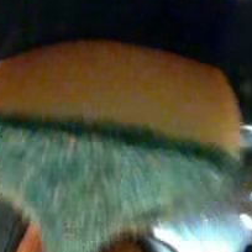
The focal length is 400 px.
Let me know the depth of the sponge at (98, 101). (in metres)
0.074

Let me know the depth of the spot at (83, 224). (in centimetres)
8.1

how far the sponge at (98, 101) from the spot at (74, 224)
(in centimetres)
2.6

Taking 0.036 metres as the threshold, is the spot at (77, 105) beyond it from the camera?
yes

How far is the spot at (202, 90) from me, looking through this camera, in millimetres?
81

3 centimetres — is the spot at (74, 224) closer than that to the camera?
no

